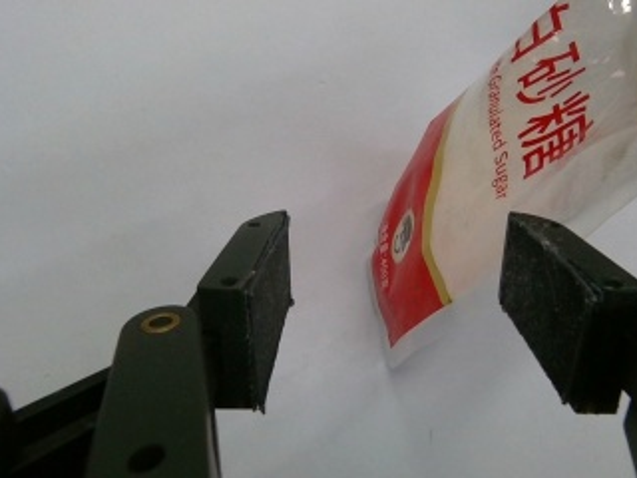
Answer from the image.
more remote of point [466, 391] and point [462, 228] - point [466, 391]
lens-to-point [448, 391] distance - 18.6cm
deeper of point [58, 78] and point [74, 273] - point [58, 78]
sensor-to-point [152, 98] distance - 22.2cm
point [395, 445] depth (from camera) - 17.1cm
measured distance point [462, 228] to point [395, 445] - 9.4cm
